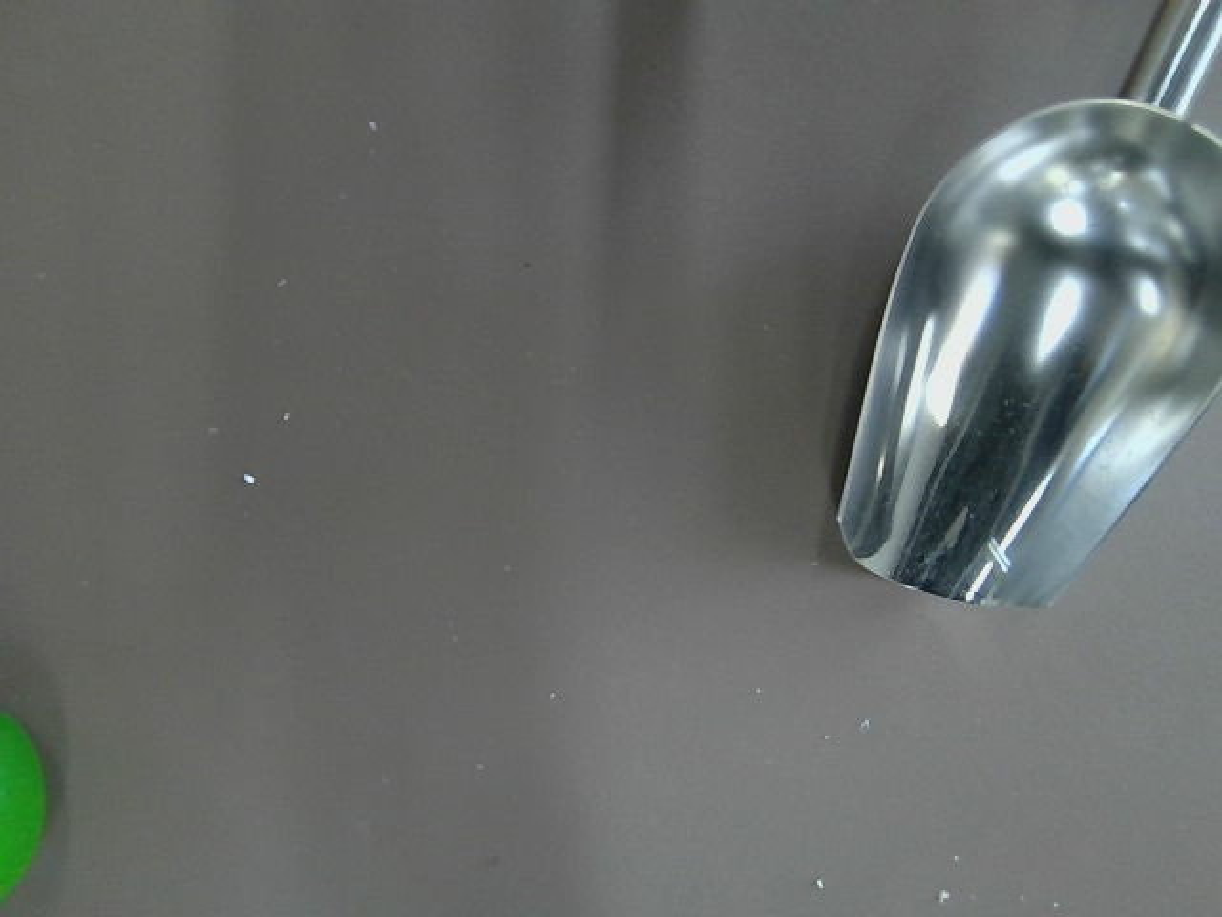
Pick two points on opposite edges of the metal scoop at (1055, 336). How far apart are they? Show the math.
Physical span ~ 14.2 cm
Endpoints: (993, 603), (1111, 99)
Apparent span = sqrt((1111 - 993)**2 + (603 - 99)**2) = 518 px
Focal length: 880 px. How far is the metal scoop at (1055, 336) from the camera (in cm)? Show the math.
Distance = focal length * physical span / apparent span = 880 * 14.2 / 518 = 24.1 cm
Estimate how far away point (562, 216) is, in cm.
27.6
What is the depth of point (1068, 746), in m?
0.286
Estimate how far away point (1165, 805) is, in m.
0.286
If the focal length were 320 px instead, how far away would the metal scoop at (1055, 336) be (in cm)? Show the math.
Distance = focal length * physical span / apparent span = 320 * 14.2 / 518 = 8.8 cm
